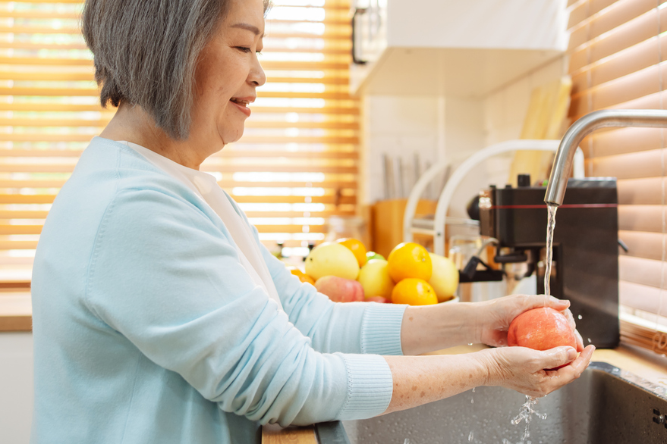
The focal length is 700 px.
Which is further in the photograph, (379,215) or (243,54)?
(379,215)

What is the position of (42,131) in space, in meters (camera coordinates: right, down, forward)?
(-1.15, -0.36, 2.83)

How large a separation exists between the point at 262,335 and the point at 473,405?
523mm

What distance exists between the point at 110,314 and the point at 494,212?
2.52 feet

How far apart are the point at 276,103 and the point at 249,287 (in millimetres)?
2169

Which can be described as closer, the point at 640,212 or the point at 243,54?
the point at 243,54

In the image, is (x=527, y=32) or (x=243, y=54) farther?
(x=527, y=32)

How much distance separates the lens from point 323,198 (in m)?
2.89

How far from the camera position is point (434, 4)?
166cm

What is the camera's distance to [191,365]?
73cm

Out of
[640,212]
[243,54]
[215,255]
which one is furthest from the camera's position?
[640,212]

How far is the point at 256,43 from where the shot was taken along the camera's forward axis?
0.94m

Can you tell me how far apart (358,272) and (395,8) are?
649 millimetres

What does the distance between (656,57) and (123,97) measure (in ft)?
3.13

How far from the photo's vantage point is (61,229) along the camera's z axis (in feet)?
2.58

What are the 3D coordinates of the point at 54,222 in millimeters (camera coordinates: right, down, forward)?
(-311, 0, 800)

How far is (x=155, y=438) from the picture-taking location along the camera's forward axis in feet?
2.58

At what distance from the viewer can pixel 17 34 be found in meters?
2.82

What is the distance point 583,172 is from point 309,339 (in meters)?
0.95

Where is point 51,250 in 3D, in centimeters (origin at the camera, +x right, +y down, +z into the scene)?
(-31, 3, 79)

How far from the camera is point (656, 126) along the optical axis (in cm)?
92

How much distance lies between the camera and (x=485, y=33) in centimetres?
167

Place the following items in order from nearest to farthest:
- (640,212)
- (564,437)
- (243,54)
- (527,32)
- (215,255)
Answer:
(215,255), (243,54), (564,437), (640,212), (527,32)
